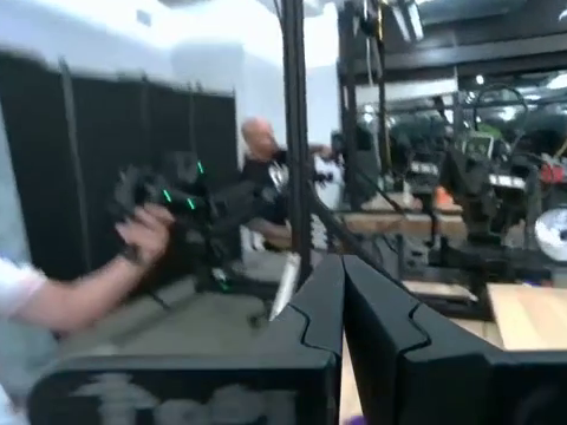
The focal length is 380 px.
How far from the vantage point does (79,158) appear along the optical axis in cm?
229.6

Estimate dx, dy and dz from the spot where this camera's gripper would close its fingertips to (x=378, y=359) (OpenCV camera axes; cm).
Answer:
(-0.1, 1.0, -3.7)

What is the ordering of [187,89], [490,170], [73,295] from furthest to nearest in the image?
1. [187,89]
2. [73,295]
3. [490,170]

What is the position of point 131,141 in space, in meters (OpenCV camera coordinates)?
(-0.987, -0.468, 2.583)

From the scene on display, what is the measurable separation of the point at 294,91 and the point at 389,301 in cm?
71.5

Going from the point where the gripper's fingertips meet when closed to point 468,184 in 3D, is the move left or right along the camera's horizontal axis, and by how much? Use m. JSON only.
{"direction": "right", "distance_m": 0.273}

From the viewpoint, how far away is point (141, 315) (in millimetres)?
2845

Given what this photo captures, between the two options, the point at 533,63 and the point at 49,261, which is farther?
the point at 533,63

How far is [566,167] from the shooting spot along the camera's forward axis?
312.8cm

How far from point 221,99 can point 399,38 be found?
205.0cm

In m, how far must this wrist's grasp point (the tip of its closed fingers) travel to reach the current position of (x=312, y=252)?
0.708

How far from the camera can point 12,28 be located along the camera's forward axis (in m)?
2.398

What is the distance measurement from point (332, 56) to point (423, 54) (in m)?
1.183

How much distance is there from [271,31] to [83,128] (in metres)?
2.071

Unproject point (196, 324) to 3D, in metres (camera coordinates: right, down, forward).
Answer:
(-0.577, 0.748, 2.623)

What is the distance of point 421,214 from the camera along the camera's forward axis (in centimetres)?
154.4

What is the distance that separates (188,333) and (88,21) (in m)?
2.235

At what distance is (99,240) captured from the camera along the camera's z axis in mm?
2392

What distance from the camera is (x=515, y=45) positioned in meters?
3.523

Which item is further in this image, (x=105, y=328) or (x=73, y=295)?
(x=105, y=328)

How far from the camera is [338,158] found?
2283 mm

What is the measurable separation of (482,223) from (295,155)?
366 millimetres

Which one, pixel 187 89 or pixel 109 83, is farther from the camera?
pixel 187 89

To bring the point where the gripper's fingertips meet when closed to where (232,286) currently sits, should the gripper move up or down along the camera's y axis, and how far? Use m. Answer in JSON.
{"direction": "down", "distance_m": 0.154}

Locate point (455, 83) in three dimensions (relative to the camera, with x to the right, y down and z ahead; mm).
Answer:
(1755, -1322, 3788)

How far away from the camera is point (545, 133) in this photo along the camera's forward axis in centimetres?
348.4

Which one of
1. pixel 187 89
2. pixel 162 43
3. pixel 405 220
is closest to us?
pixel 405 220
